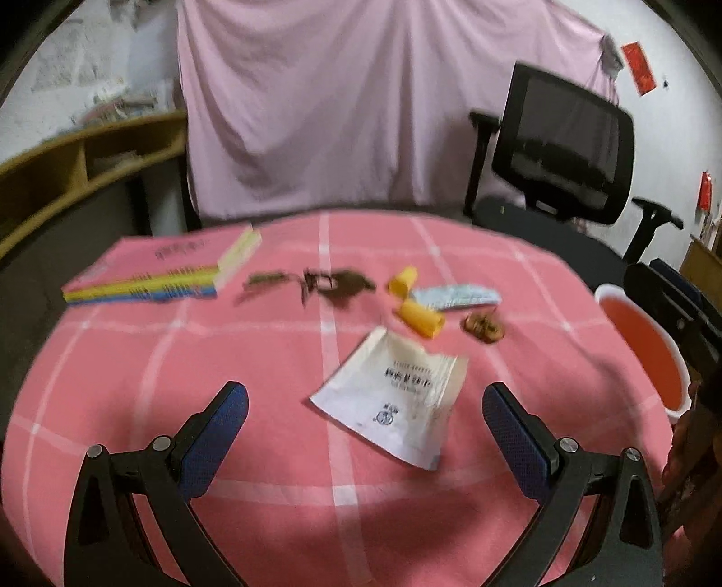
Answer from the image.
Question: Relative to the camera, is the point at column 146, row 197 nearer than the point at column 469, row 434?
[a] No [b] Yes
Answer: [a]

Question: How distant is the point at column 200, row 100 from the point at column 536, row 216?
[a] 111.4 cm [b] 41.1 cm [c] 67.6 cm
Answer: [a]

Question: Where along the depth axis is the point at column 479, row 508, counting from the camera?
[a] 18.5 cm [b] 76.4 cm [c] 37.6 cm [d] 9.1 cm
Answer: [d]

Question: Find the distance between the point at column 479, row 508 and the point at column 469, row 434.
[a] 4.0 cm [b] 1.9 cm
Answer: [a]

